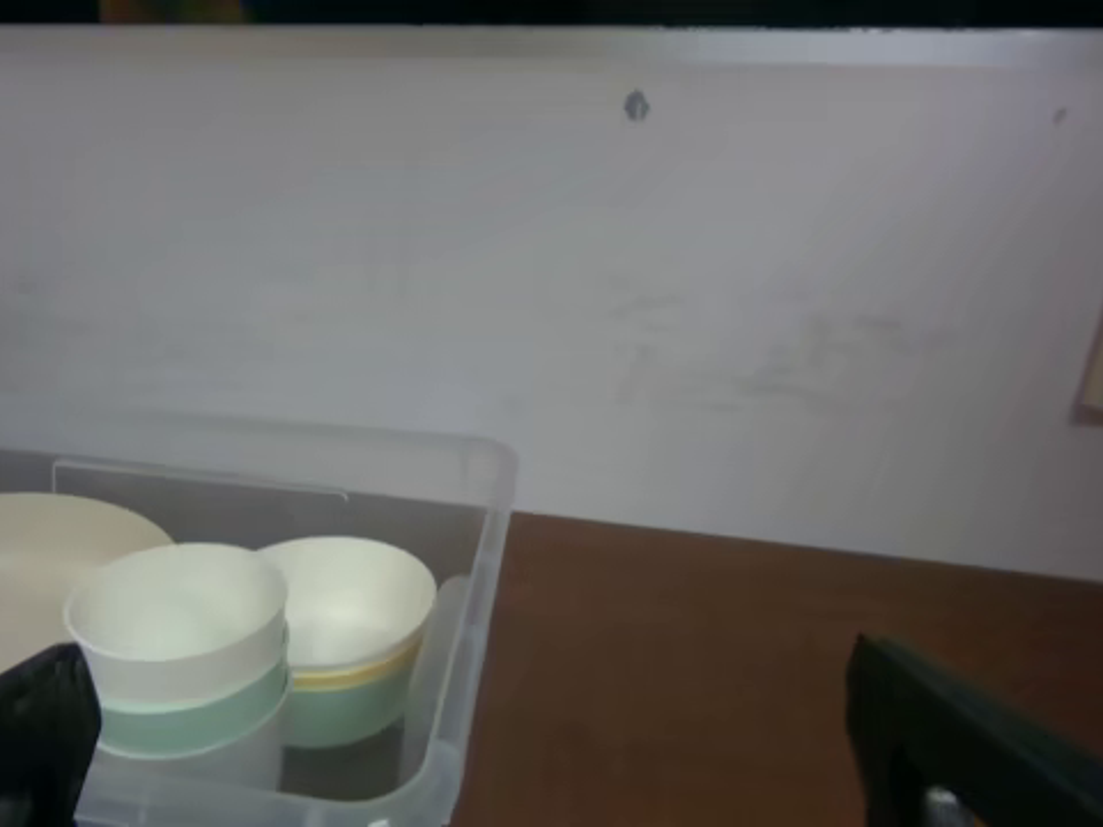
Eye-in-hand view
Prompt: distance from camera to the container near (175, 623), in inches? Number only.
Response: 11.0

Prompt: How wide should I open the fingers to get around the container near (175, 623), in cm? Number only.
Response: 7.4

